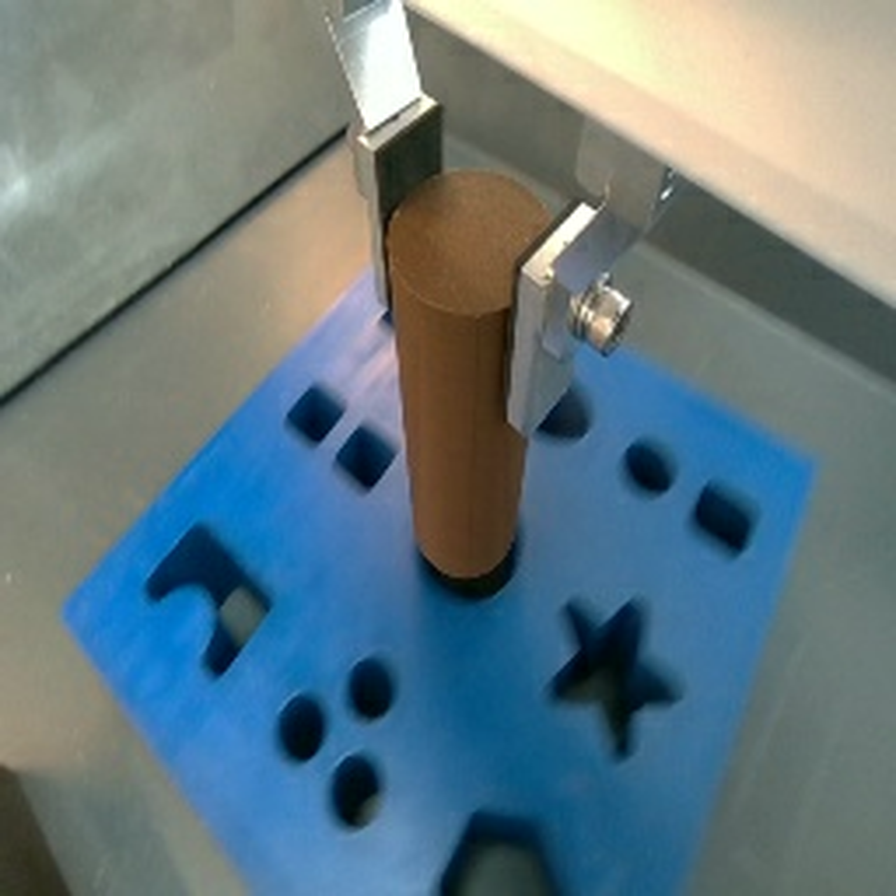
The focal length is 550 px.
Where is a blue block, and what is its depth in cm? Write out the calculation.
Position in the image: (341, 719)
Endpoints: (133, 531), (741, 707)
Span in the image = √((741 − 133)² + (707 − 531)²) = 633 px
Actual span ≈ 24.7 cm
Depth = focal length × actual span ÷ span in the image = 550 × 24.7 ÷ 633 = 21.5 cm
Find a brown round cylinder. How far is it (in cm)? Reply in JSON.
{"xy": [456, 246], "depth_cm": 12.7}
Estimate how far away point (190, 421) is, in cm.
32.8
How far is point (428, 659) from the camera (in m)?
0.204
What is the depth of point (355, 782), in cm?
20.1
